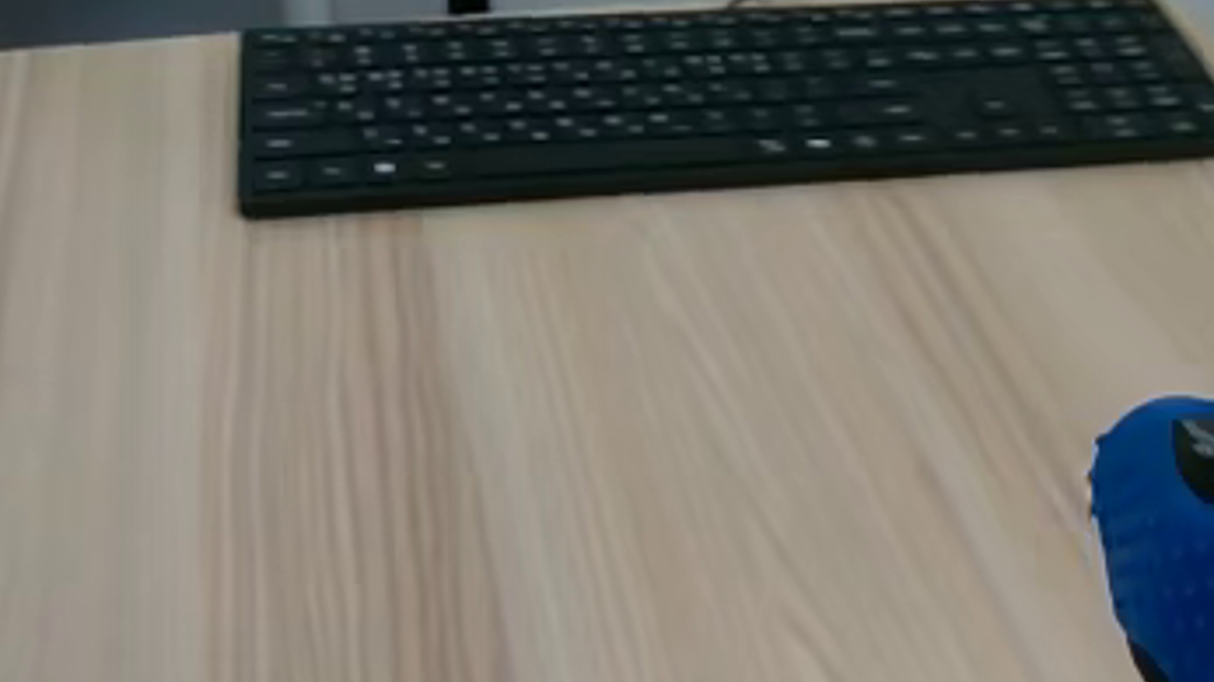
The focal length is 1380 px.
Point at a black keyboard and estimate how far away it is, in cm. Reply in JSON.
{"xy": [624, 103], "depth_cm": 55.1}
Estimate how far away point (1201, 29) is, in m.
0.66
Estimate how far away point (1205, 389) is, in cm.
46.2
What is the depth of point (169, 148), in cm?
53.8
